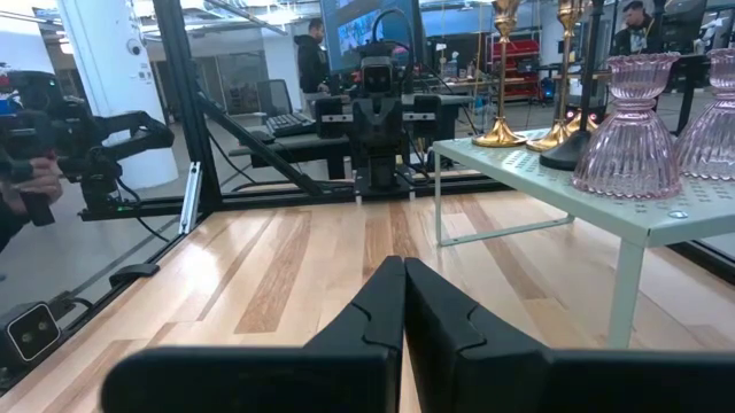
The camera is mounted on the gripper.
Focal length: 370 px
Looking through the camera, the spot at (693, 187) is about 257 mm away.
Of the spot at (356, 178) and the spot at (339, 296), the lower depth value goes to the spot at (339, 296).
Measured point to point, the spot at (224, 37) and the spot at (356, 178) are 3860 mm apart.
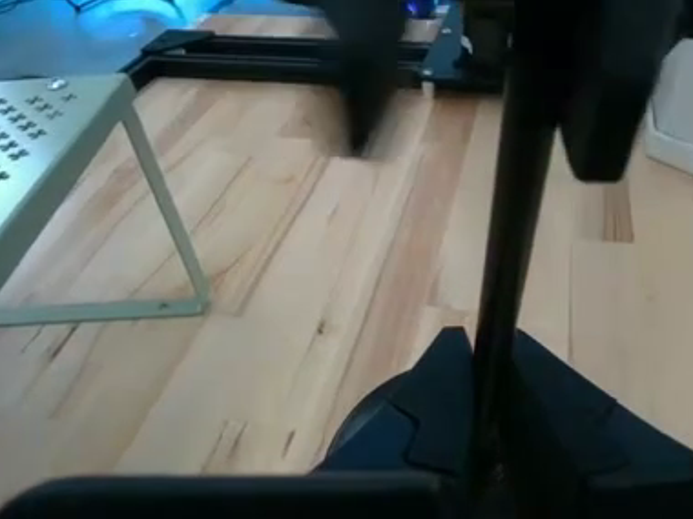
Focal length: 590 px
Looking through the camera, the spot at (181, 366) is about 372 mm away.
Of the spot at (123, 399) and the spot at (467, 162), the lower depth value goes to the spot at (123, 399).
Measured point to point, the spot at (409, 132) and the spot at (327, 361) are 274 mm apart.
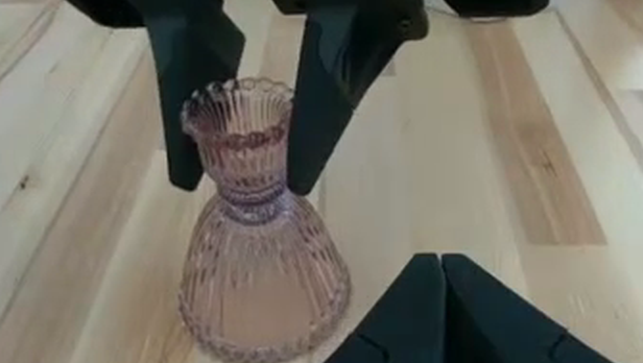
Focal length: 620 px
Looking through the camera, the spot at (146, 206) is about 317 mm away.
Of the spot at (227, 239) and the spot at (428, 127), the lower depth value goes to the spot at (227, 239).
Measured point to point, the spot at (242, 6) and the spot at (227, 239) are 320 mm apart.
